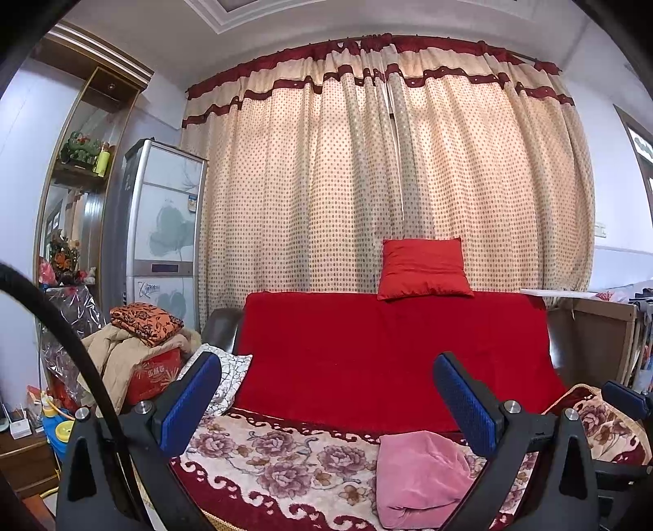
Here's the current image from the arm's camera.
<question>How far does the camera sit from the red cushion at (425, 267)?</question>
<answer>Somewhere near 105.3 cm.</answer>
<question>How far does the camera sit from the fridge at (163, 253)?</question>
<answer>Somewhere near 116.6 cm.</answer>
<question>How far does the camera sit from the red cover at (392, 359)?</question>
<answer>Somewhere near 88.1 cm.</answer>
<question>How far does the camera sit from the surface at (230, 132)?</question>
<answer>Somewhere near 138.3 cm.</answer>
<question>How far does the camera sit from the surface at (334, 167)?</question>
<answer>Somewhere near 125.1 cm.</answer>
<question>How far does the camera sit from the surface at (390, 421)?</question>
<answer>Somewhere near 74.3 cm.</answer>
